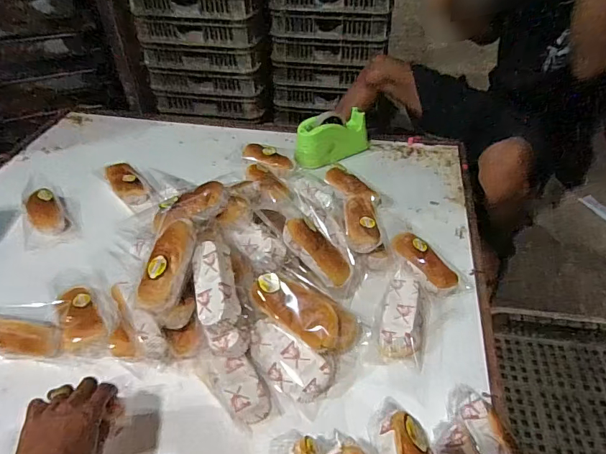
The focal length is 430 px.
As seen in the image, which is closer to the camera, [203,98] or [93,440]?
[93,440]

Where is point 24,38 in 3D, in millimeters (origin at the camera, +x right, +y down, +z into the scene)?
(-907, -615, 1367)

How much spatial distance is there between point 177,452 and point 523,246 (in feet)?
3.26

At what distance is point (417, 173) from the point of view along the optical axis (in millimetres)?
1041

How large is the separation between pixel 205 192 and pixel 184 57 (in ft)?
2.80

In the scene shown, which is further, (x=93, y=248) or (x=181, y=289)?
(x=93, y=248)

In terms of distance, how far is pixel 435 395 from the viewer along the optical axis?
2.062 ft

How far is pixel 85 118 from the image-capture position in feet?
4.18

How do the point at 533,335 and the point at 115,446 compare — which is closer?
the point at 115,446

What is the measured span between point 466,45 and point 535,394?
0.95m

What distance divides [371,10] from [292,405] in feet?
3.85

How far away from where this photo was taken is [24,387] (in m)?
0.68

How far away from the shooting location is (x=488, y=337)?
2.294 ft

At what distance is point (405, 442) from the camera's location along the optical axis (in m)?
0.43

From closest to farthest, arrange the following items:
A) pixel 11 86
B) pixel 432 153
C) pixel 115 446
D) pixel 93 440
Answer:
pixel 93 440 < pixel 115 446 < pixel 432 153 < pixel 11 86

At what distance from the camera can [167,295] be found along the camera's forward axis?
62.8 cm

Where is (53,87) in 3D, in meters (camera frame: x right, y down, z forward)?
(-0.868, -0.489, 1.470)

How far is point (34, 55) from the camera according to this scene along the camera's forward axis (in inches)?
55.21

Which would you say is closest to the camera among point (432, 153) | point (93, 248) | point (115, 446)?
point (115, 446)

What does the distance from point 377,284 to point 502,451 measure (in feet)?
1.18

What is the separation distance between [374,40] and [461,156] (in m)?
0.53

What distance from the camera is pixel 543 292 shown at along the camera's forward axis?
1.13 m

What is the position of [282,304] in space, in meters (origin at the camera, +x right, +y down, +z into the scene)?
(-0.030, 0.116, 0.649)
